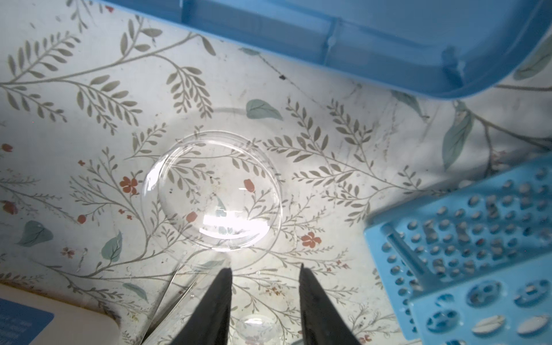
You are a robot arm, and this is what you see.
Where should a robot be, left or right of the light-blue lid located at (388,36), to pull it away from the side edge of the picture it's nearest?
left
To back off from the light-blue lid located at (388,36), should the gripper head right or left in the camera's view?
left
